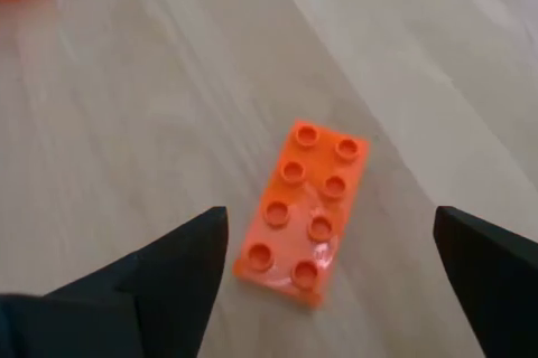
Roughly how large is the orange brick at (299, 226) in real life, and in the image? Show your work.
True size ≈ 6.5 cm
Edges: (274, 290), (337, 132)
Size in pixels = √((337 - 274)² + (290 - 132)²) = 170 px
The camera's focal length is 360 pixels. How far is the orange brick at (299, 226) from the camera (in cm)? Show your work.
Depth = focal length × true size / size in pixels = 360 × 6.5 / 170 = 13.8 cm
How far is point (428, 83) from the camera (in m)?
0.18
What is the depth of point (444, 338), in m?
0.13
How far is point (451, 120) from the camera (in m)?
0.17
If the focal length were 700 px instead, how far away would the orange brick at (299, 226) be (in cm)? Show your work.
Depth = focal length × true size / size in pixels = 700 × 6.5 / 170 = 26.8 cm
